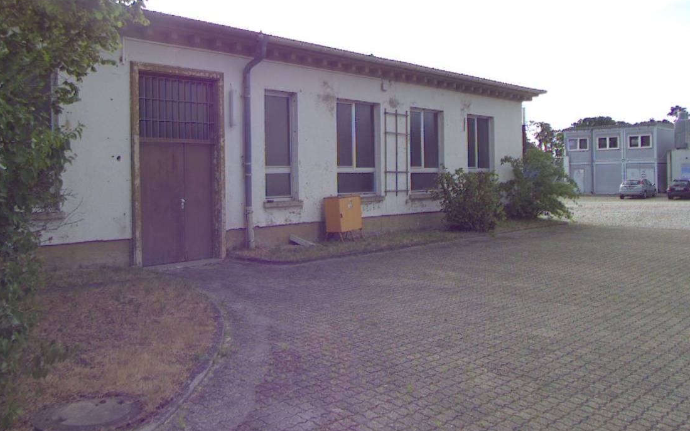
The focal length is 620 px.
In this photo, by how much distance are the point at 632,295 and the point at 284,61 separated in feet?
24.9

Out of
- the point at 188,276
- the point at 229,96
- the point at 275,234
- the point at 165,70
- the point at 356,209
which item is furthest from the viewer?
the point at 356,209

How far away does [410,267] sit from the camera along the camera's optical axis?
10601mm

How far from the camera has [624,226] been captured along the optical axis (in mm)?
18193

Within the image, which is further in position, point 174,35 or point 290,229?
point 290,229

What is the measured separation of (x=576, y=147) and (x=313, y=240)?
169 feet

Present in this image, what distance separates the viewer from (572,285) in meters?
9.25

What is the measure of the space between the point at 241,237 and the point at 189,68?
3.33 m

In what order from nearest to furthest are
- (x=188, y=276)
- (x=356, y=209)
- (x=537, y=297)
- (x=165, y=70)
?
(x=537, y=297) → (x=188, y=276) → (x=165, y=70) → (x=356, y=209)

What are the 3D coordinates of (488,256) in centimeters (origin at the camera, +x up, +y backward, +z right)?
(-71, -1215, 261)

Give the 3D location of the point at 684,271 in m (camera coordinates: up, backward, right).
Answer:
(-0.82, -10.68, 5.24)

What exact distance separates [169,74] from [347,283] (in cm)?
480

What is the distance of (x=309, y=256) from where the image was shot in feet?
37.2

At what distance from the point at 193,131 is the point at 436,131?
25.4 feet

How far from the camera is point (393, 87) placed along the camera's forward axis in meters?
16.0

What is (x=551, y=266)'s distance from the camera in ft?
36.4

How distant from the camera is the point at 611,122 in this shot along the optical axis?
5772 centimetres

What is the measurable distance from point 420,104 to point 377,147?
7.52 ft

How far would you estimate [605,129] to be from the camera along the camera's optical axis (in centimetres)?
5802

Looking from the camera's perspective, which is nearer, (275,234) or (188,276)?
(188,276)

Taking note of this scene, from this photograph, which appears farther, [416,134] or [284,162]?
[416,134]

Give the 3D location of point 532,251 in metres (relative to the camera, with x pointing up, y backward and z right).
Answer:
(-0.65, -12.69, 3.54)

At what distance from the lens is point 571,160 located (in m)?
60.0
